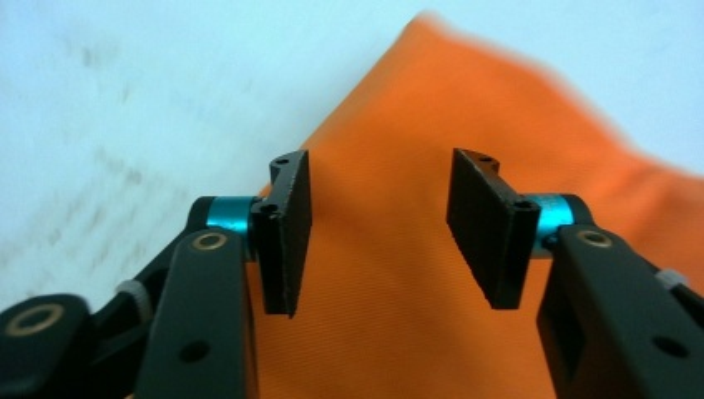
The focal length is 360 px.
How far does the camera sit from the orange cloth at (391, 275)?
The camera is 130 mm from the orange cloth at (391, 275).
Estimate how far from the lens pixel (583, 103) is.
It's 158 mm away.
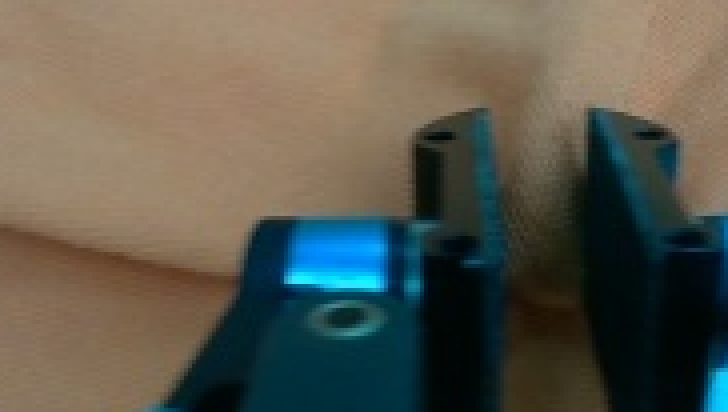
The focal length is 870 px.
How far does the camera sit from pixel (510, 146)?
The camera is 110 mm from pixel (510, 146).
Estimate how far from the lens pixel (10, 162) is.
It's 114 mm away.
